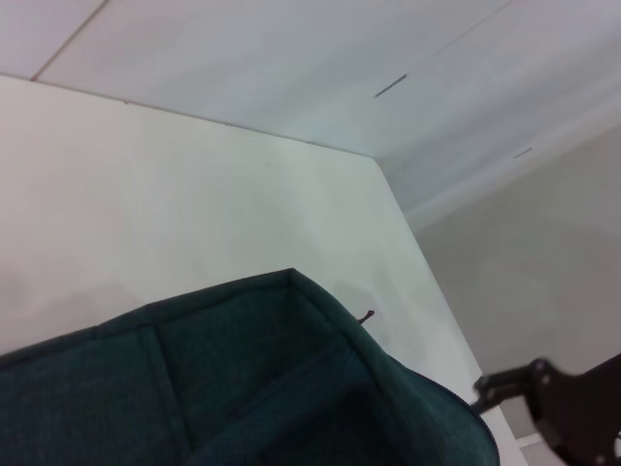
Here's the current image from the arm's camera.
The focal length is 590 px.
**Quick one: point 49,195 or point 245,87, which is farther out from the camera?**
point 245,87

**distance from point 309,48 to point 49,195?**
263 millimetres

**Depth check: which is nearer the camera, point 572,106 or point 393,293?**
point 393,293

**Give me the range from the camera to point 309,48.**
533 millimetres

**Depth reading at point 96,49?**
422 millimetres

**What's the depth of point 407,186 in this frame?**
1183 millimetres

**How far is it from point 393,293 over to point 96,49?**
471 millimetres

